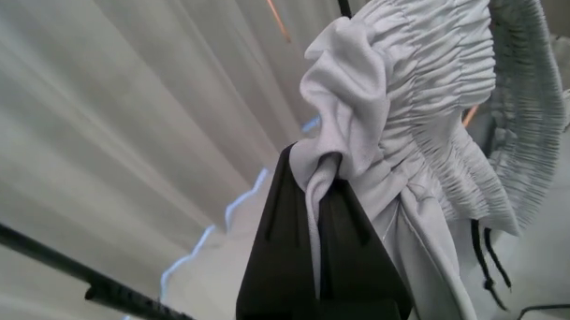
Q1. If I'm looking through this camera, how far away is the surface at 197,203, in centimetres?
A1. Around 131.1 cm.

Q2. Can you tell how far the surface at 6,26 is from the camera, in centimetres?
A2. Around 75.0 cm.

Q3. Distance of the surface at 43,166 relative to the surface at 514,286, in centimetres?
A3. Around 144.4 cm.

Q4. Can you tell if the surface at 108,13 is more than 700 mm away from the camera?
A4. Yep.

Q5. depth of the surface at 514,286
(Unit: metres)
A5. Around 0.878 m.

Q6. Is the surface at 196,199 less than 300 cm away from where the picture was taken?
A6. Yep.

